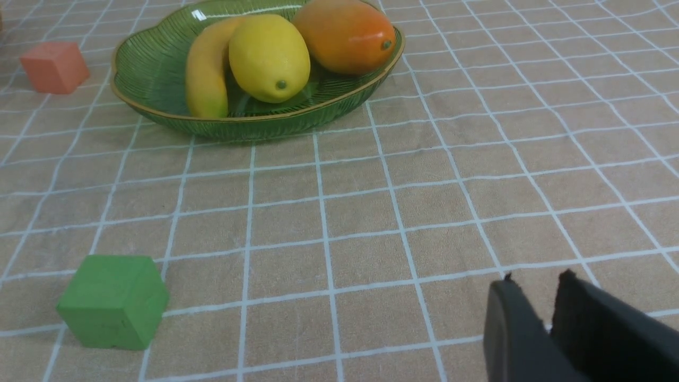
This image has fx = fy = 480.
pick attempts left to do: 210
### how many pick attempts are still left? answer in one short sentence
there are 210 pick attempts left.

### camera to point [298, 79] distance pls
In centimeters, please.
35.8

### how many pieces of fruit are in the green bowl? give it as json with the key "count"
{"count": 3}

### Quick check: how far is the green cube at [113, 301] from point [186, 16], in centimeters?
34.2

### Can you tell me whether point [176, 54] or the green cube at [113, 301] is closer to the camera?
green cube at [113, 301]

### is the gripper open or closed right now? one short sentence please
the gripper is open, with a gap between its fingers.

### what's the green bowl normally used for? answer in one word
serving

